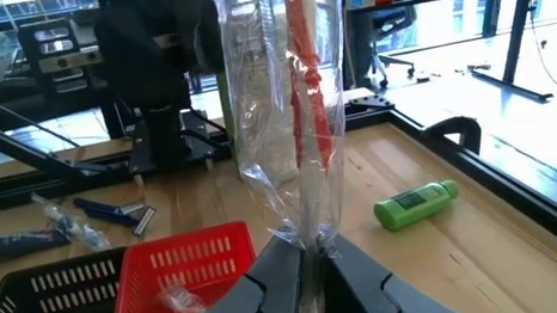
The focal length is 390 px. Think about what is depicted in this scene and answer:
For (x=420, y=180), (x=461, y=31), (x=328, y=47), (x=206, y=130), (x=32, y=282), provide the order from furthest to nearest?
(x=461, y=31) > (x=206, y=130) > (x=420, y=180) > (x=32, y=282) > (x=328, y=47)

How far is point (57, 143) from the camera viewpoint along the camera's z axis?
2.405 ft

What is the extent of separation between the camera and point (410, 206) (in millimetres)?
415

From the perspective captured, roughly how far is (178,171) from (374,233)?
31.5 cm

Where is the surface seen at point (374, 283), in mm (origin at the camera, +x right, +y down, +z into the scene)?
(18, 23, 70)

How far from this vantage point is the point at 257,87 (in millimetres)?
93

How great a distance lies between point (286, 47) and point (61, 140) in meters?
0.755

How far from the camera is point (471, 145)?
0.549 metres

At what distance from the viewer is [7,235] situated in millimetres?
448

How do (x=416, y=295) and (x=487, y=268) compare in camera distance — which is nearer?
(x=416, y=295)

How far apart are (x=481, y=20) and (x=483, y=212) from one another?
12.911ft

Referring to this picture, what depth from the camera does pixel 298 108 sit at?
8.9cm

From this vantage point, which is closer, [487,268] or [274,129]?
[274,129]

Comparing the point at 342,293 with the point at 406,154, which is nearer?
the point at 342,293

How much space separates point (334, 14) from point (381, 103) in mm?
624

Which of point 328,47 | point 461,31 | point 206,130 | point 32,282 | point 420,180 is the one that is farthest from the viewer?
point 461,31

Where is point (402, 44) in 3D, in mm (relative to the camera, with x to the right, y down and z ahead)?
(1137, -1026, 3612)

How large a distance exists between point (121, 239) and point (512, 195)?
1.483ft

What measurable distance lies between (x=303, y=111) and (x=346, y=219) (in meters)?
0.372

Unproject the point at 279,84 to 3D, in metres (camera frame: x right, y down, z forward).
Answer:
(0.000, -0.017, 0.090)

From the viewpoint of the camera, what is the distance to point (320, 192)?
0.295 ft

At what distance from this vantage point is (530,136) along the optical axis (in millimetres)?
2274

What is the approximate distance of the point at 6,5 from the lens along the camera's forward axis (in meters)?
2.855
